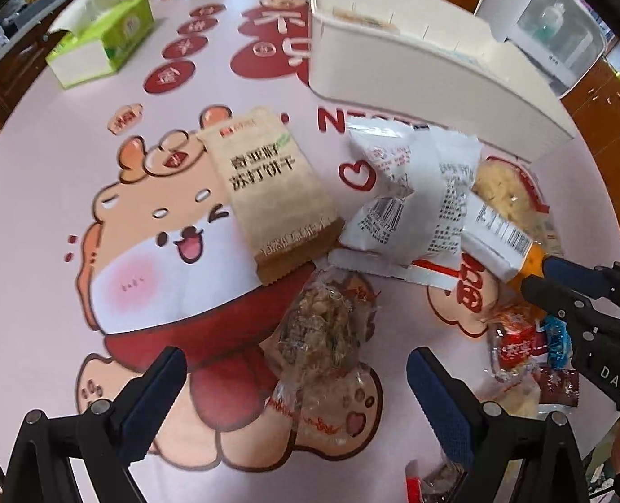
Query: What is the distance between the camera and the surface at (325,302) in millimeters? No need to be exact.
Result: 139 millimetres
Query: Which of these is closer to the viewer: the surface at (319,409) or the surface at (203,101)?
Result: the surface at (319,409)
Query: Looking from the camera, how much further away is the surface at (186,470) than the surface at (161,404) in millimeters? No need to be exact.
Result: 42 millimetres
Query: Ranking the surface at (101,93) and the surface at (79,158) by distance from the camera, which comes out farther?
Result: the surface at (101,93)
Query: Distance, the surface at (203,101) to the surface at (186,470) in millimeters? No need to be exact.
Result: 287 millimetres
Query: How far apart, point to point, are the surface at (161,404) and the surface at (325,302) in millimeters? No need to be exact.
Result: 91 millimetres
